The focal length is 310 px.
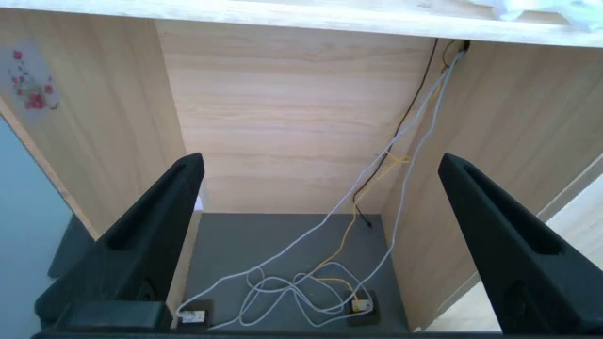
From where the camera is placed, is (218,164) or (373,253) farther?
(373,253)

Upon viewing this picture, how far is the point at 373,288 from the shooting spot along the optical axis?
1.131m

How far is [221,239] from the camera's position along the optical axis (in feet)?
3.889

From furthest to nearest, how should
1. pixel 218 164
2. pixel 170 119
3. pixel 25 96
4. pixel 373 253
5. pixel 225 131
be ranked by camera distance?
pixel 373 253
pixel 218 164
pixel 225 131
pixel 170 119
pixel 25 96

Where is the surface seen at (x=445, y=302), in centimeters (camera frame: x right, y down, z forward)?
(38.3, 32.2, 86.9)

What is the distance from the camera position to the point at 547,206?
1.852 feet

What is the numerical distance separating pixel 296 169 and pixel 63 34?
0.753 meters

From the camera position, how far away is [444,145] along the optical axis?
86.3 cm

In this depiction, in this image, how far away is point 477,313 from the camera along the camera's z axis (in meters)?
0.883

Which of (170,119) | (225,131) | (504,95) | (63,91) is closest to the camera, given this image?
(63,91)

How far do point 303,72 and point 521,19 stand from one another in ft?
2.011

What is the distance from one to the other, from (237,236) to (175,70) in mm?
628

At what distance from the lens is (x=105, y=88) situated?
541mm

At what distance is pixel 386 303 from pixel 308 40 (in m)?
0.874

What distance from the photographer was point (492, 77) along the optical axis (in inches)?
27.18

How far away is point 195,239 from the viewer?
3.870 ft

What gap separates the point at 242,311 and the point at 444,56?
0.955 metres

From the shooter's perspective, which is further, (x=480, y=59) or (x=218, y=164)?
(x=218, y=164)

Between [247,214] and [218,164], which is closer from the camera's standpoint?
[218,164]

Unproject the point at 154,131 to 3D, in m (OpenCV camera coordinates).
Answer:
(-0.348, -0.121, 0.748)

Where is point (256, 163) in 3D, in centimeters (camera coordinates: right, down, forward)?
(-15.4, -6.4, 107.9)

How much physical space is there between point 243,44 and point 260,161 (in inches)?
15.57

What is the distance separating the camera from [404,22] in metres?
0.281
